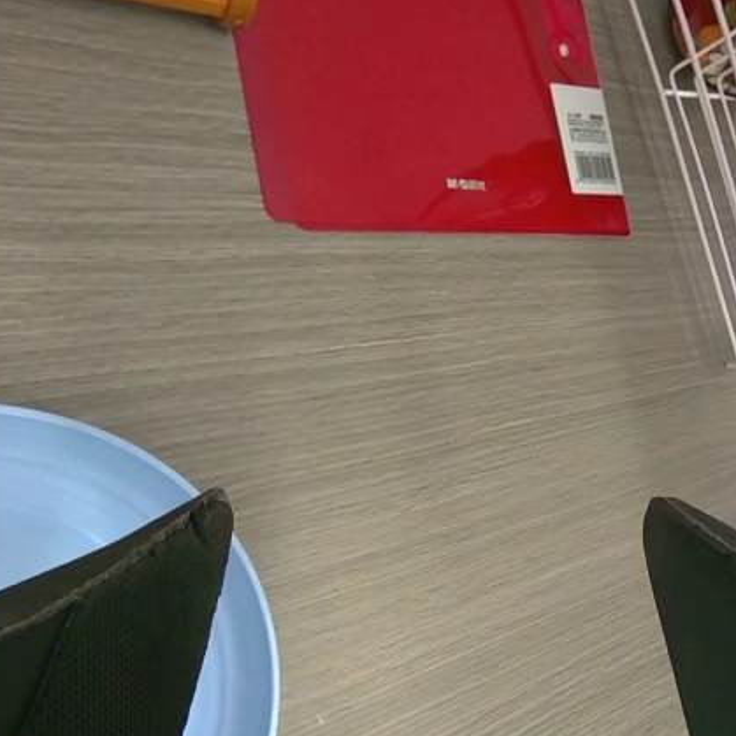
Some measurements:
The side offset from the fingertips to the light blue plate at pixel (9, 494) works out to 14 centimeters left.
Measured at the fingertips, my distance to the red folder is 29 centimeters.
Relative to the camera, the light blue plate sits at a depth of 22 centimeters.
